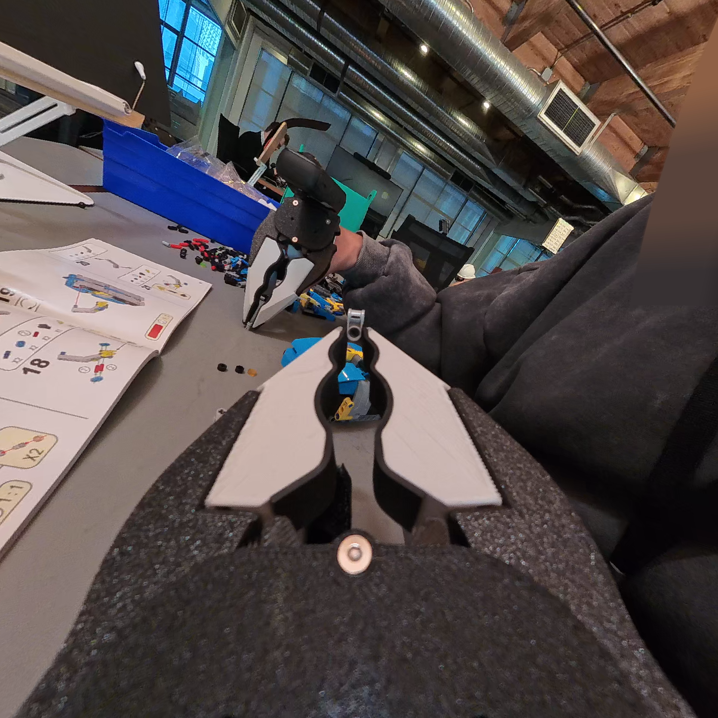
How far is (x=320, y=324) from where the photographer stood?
0.49 m

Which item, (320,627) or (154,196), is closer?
(320,627)

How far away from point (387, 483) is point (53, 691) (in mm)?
59

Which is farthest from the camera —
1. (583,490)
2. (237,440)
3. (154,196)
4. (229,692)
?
(154,196)

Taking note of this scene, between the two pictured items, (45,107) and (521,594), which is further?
(45,107)

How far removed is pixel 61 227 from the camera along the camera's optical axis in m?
0.33

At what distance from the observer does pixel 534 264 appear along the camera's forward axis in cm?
40.9

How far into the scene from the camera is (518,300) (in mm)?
358

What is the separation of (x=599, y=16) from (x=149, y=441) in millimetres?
4674

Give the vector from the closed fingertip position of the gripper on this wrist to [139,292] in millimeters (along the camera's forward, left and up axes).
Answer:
(134, 209, 48)

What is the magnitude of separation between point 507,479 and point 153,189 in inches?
26.25

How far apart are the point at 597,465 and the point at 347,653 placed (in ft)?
0.83

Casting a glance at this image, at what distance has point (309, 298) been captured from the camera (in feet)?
1.74

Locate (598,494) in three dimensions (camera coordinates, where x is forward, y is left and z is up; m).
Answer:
(0.224, -0.178, -0.100)

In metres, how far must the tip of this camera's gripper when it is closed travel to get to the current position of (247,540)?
0.11

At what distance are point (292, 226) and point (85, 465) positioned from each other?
289 mm

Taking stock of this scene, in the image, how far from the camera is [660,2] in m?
2.39

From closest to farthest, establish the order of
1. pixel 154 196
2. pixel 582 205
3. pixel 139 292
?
pixel 139 292, pixel 154 196, pixel 582 205

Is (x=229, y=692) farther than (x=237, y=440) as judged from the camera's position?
No

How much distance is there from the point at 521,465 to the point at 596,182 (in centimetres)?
503.4

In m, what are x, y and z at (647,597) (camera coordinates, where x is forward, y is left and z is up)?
(0.185, -0.177, -0.146)

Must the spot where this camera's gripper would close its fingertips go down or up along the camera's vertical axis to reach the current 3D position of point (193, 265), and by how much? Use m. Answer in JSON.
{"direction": "up", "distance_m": 0.118}

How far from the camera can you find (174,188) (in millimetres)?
516

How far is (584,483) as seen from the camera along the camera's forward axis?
0.23m

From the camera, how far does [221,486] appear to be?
2.61 inches

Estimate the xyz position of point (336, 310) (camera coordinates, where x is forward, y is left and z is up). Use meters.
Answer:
(0.577, 0.043, 0.094)

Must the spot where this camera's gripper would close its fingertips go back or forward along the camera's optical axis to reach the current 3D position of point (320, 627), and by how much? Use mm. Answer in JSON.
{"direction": "back", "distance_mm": 109}
